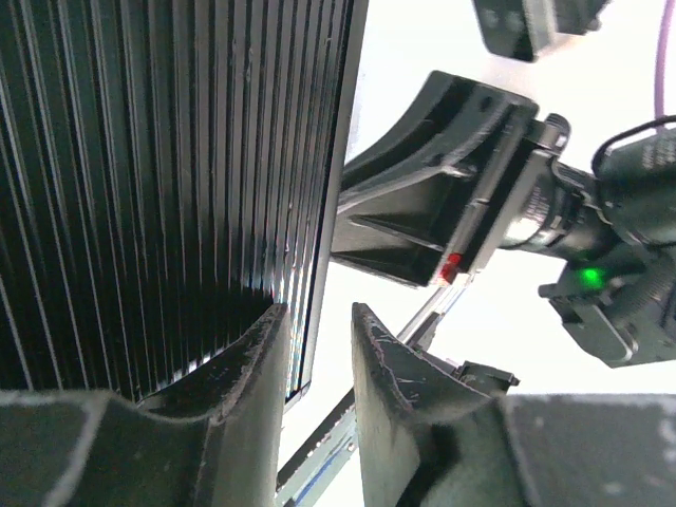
[INFO] point 436,99 camera range: 22.9 cm
[INFO] point 474,145 camera depth: 20.6 cm
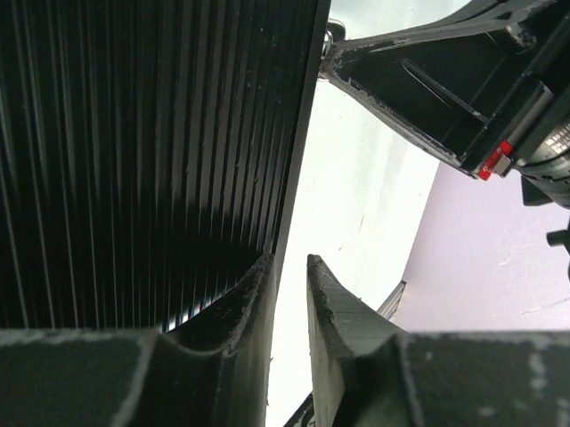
[INFO] point 367,191 camera range: 41.7 cm
[INFO] point 285,350 camera depth: 39.2 cm
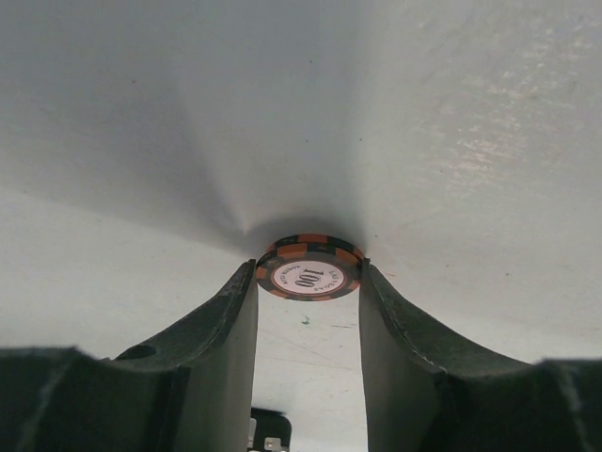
[INFO] point 313,255 camera range: 13.8 cm
[INFO] point 198,134 camera depth: 11.1 cm
